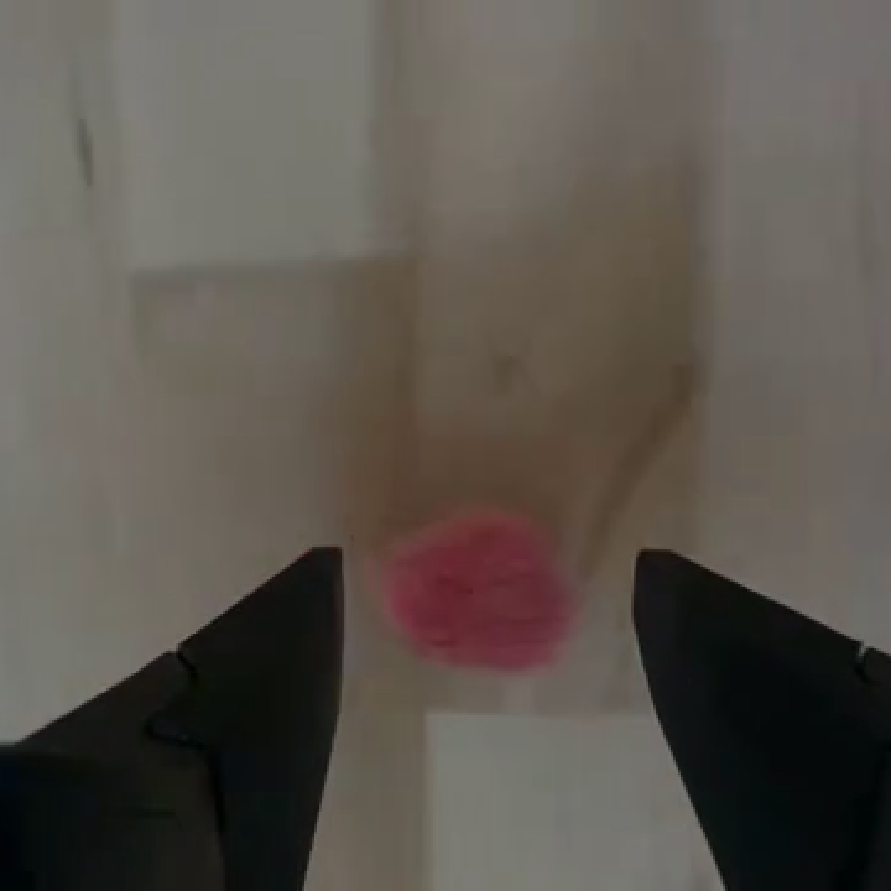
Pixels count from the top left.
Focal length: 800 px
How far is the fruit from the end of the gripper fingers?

approx. 0.020 m

